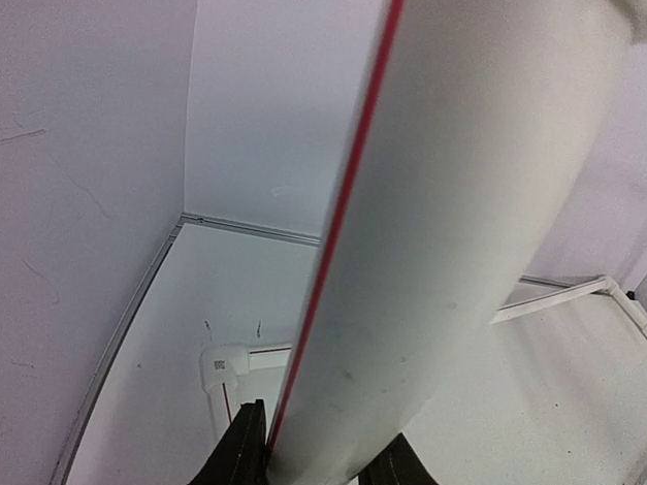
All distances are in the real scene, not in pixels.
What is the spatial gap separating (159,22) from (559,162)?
16.45 inches

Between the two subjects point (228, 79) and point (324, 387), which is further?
point (228, 79)

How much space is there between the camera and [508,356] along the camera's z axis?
1.494 ft

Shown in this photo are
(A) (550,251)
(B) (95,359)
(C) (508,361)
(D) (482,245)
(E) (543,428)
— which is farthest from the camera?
(A) (550,251)

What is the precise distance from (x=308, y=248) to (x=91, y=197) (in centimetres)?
35.1

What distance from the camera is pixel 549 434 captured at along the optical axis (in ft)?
1.146

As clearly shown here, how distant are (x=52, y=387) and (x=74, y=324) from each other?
0.212 ft

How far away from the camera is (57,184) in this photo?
214mm

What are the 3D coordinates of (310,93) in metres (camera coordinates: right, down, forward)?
(-0.019, -0.213, 0.473)

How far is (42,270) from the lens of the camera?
8.25 inches

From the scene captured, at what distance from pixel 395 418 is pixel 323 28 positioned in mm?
483

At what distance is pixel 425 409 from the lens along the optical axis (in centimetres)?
36.7

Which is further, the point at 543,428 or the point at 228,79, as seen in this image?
the point at 228,79

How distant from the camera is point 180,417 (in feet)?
0.975

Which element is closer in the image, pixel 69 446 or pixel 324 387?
pixel 324 387

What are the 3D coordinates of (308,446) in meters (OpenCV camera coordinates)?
(-0.003, 0.041, 0.063)

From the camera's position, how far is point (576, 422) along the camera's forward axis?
366mm

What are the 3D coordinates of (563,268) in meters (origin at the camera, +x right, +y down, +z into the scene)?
(0.550, 0.062, 0.674)

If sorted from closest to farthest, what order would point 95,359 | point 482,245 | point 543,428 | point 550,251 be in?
1. point 482,245
2. point 95,359
3. point 543,428
4. point 550,251

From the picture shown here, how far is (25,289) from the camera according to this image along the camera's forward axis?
0.189 m

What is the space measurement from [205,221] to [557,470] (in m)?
0.644

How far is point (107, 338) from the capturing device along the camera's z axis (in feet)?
1.105

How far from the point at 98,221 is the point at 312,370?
0.322 meters
